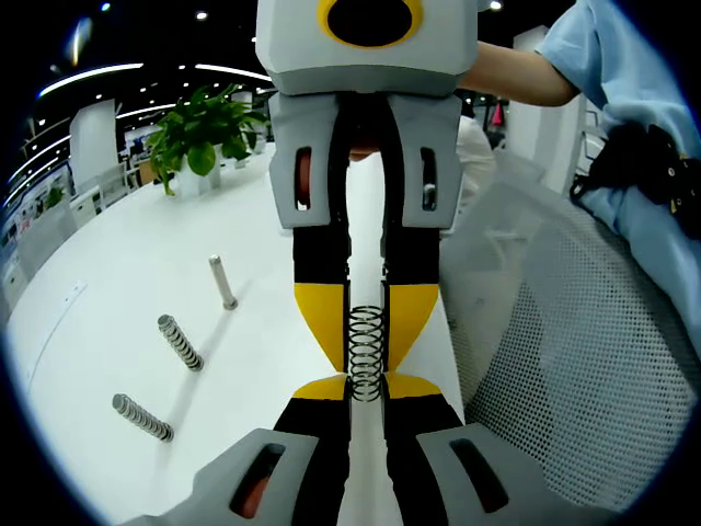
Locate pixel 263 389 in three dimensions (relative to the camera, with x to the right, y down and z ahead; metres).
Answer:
(-0.075, 0.096, 0.151)

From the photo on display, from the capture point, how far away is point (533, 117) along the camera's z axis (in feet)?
4.268

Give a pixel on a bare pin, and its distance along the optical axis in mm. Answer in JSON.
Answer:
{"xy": [221, 281], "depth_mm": 196}

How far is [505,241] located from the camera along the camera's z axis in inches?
8.78

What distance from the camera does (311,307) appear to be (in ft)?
0.315

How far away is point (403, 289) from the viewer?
9.4 centimetres

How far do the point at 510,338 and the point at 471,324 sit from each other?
49 millimetres

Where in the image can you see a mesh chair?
(571, 363)

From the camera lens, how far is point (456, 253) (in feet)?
0.941

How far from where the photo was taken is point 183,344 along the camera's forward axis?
0.449 ft

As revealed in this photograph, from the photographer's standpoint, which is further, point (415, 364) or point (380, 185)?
point (380, 185)

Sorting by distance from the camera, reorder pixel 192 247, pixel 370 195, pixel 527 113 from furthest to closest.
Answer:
pixel 527 113 → pixel 370 195 → pixel 192 247

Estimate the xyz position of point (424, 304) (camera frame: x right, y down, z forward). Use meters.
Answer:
(0.027, 0.016, 0.095)

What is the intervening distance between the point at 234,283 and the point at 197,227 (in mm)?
215

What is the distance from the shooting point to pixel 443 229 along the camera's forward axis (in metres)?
0.092

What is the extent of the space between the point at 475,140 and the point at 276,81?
87.7cm

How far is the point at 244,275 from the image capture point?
0.260 meters

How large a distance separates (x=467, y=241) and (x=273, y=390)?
27.1cm

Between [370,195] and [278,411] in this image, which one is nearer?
[278,411]
